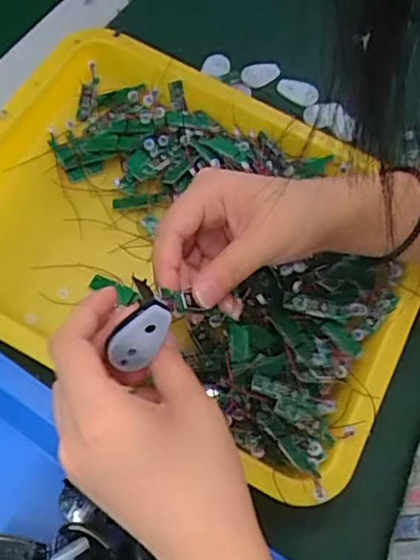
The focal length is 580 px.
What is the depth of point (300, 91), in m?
0.500
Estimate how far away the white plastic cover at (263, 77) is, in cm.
51.0
